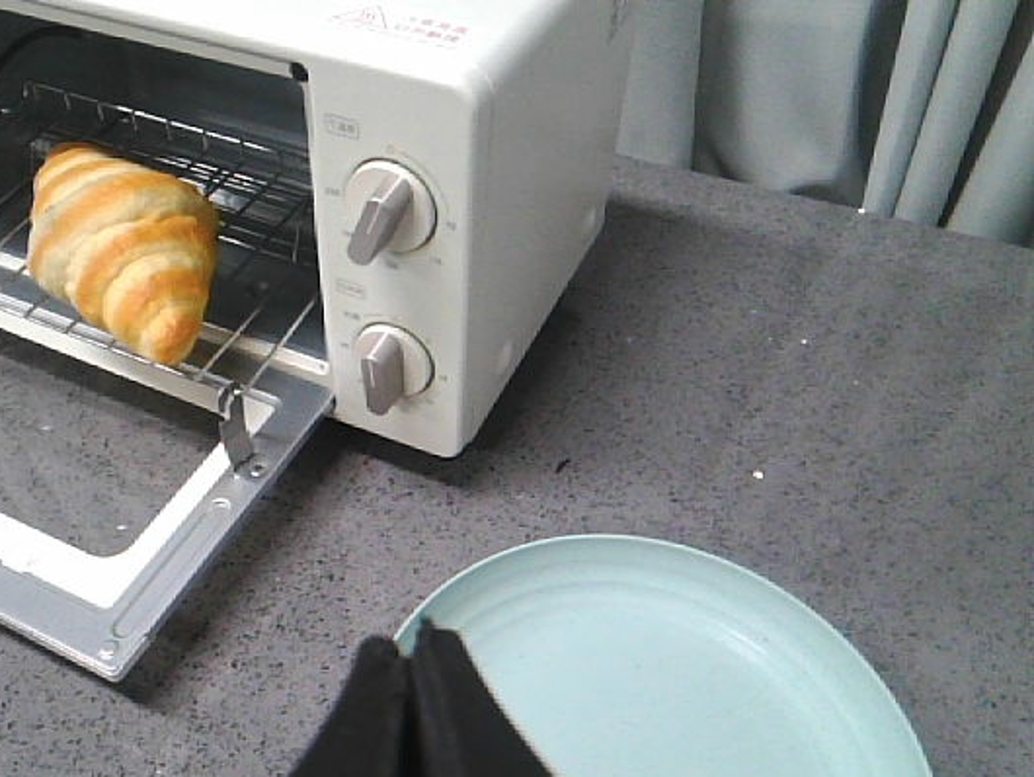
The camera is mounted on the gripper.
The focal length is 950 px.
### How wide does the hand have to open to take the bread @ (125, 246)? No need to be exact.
about 0.08 m

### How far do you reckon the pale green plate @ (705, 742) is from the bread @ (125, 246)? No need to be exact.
about 0.30 m

